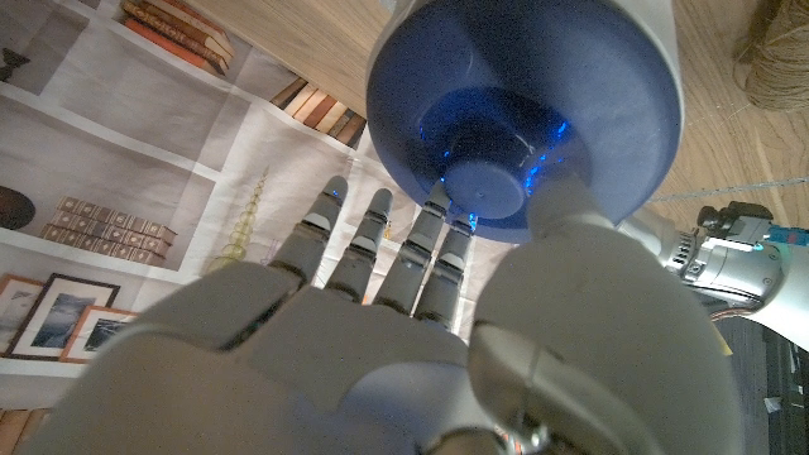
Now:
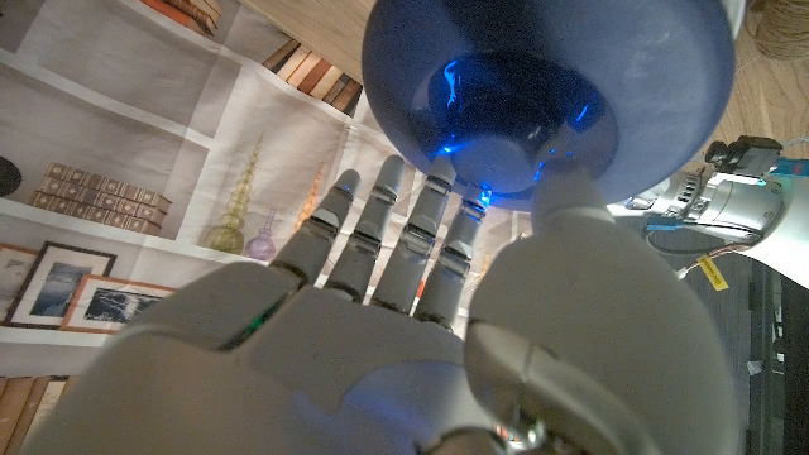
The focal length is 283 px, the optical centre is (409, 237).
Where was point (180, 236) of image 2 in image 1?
[182, 267]
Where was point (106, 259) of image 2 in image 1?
[110, 290]
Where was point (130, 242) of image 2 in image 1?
[135, 273]
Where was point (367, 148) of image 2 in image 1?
[369, 179]
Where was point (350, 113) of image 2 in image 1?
[354, 145]
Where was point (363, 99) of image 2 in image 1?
[366, 132]
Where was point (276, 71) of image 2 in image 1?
[283, 107]
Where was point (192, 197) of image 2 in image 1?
[197, 229]
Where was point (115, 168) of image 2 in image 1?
[125, 202]
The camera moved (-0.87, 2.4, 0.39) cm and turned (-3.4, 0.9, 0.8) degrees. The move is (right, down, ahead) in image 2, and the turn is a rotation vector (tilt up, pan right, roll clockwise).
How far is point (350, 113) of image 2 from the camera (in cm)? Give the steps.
In image 1: (354, 145)
Lens distortion: small, but non-square pixels can throw off triangulation
Estimated depth ≈ 60.5 cm
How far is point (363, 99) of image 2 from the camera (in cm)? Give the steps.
In image 1: (366, 132)
Lens distortion: small, but non-square pixels can throw off triangulation
Estimated depth ≈ 62.2 cm
